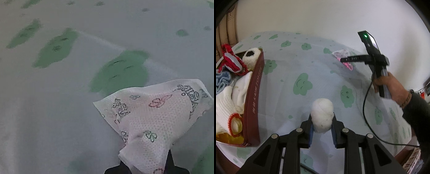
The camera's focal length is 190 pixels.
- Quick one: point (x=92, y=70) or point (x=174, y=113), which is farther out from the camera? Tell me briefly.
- I'd go with point (x=92, y=70).
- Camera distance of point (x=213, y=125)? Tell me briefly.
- 121 millimeters, roughly.
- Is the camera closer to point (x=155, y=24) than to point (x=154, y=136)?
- no
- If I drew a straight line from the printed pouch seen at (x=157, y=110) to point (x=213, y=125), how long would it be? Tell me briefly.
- 46 millimeters
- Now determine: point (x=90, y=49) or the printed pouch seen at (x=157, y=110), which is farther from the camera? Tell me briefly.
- It's point (x=90, y=49).
